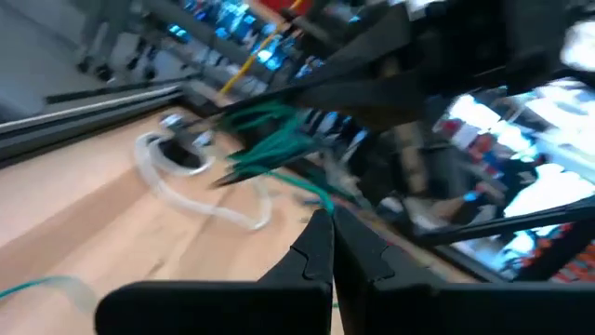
Query: What's the range from the camera to point (77,34)? Use m. Roughly is fine.
Result: approx. 2.48 metres
Query: What's the range from the camera to point (204,236)? Use m. Roughly is fine.
Result: approx. 0.27 metres
Query: What's the range from the camera to point (11,172)? Use m. Roughly is fine.
Result: approx. 0.21 metres
Query: What's the range from the camera to point (508,47)? Use m. Roughly is fine.
Result: approx. 0.16 metres
Query: What's the range from the camera to point (350,61)? Use m. Roughly is fine.
Result: approx. 0.19 metres
Query: What's the range from the camera to point (85,319)? Use m. Roughly is fine.
Result: approx. 0.03 metres
Query: Depth estimate for point (384,20), please. Use m. Roughly is fine.
Result: approx. 0.18 metres
